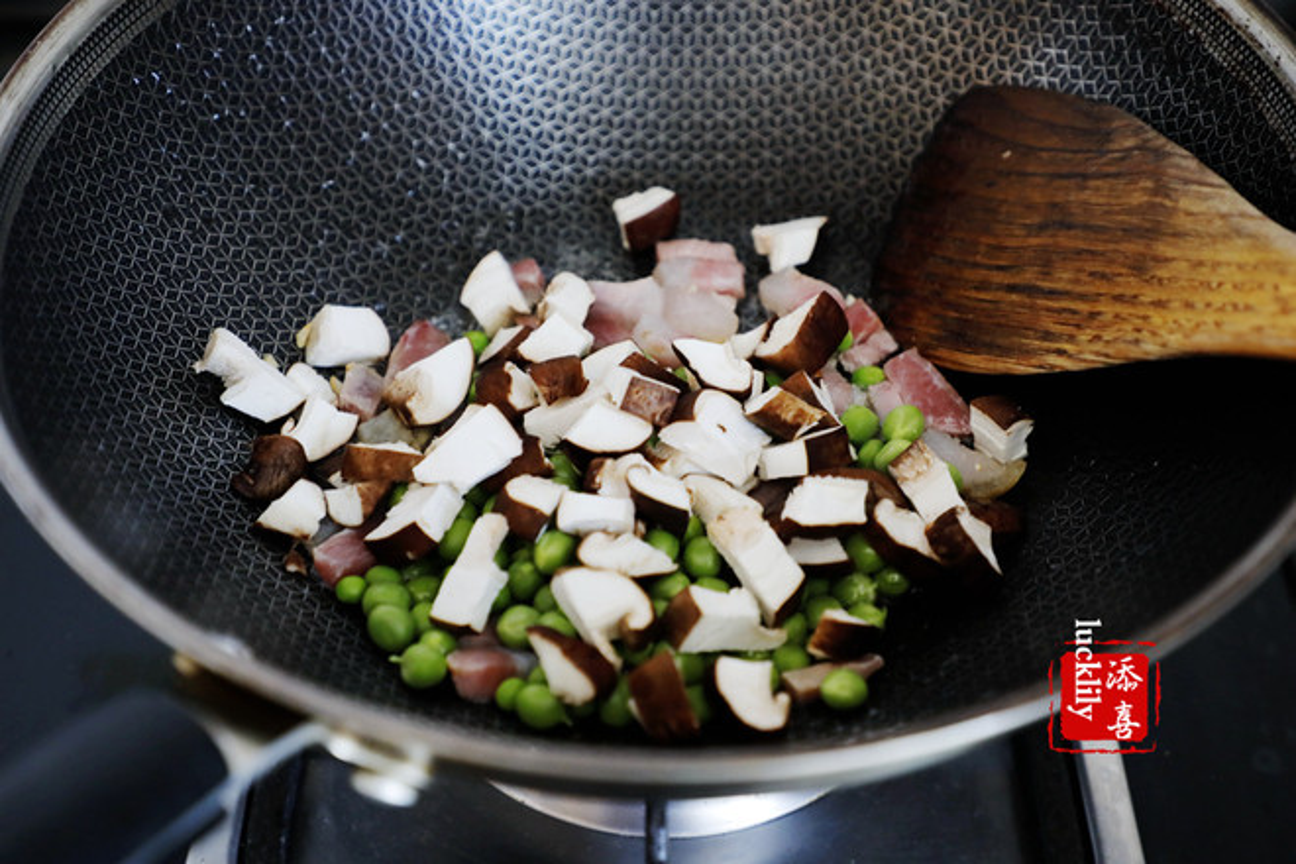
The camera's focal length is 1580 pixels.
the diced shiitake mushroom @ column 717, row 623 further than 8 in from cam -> yes
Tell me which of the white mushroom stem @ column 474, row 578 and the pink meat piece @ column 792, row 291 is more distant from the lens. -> the pink meat piece
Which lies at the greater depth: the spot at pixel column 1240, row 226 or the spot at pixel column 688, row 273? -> The spot at pixel column 688, row 273, by depth.
